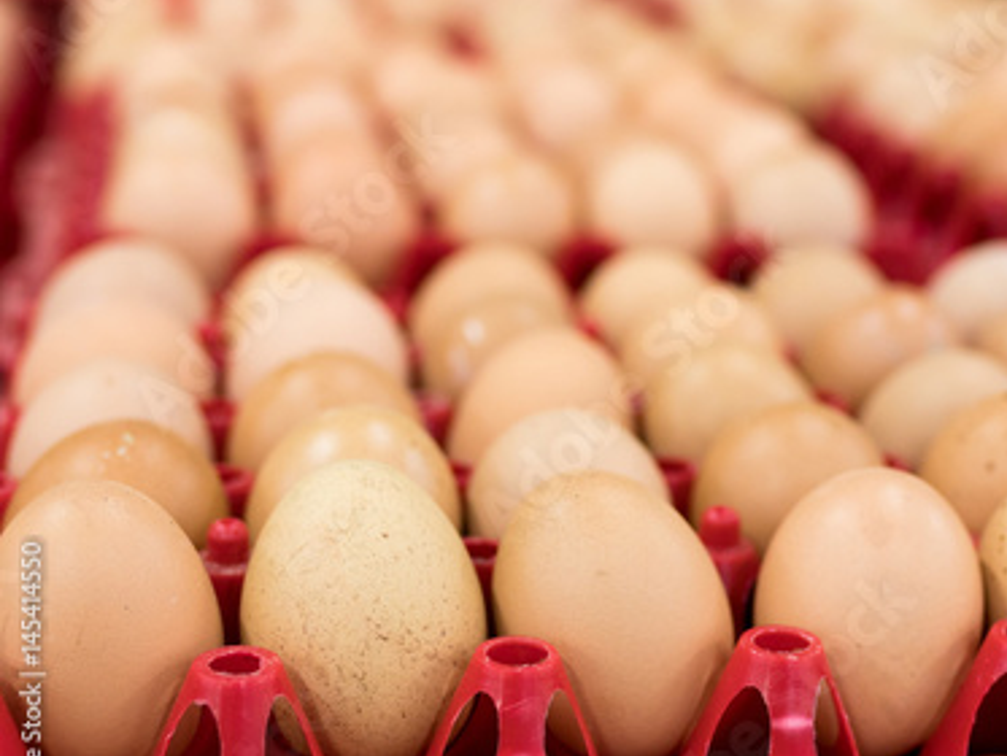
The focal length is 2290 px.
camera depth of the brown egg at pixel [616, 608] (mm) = 406
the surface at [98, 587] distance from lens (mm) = 391
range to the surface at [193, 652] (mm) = 401
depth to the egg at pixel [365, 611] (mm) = 400
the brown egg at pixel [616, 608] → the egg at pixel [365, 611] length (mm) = 44
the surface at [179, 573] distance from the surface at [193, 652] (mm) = 14
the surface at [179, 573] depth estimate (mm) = 401
